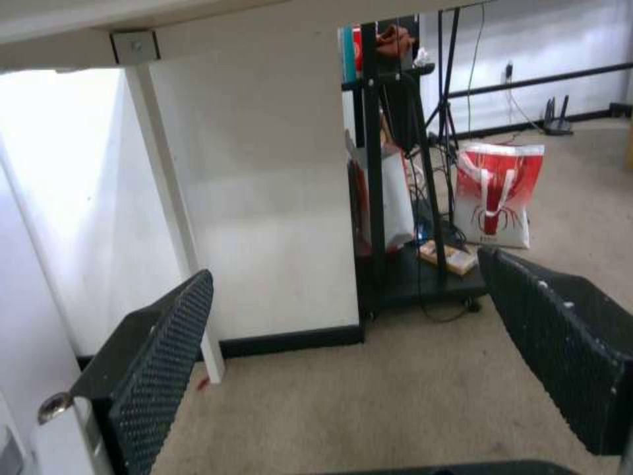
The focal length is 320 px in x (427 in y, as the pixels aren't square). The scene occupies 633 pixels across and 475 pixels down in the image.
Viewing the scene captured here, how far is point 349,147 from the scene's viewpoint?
3.754ft

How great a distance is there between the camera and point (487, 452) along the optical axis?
681 mm

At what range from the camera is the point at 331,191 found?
0.86m

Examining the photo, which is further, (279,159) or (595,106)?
(595,106)

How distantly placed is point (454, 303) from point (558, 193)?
107.0cm

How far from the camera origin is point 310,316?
98.1 centimetres

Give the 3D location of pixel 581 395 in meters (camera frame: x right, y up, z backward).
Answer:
(0.061, -0.026, -0.074)

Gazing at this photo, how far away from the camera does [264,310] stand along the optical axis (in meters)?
0.97

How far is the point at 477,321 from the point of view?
3.282 feet

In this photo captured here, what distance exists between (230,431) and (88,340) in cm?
56.4

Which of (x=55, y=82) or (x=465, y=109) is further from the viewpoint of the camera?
(x=465, y=109)

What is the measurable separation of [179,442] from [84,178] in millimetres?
581

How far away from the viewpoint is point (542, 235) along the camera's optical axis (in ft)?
4.49

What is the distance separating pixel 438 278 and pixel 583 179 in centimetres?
137.1

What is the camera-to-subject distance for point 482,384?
32.21 inches

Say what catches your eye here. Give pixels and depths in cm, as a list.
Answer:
- small red-printed bag [498, 198]: 125.6 cm

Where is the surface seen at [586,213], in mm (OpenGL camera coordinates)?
(1242, 109, -1472)

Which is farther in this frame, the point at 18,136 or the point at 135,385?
the point at 18,136
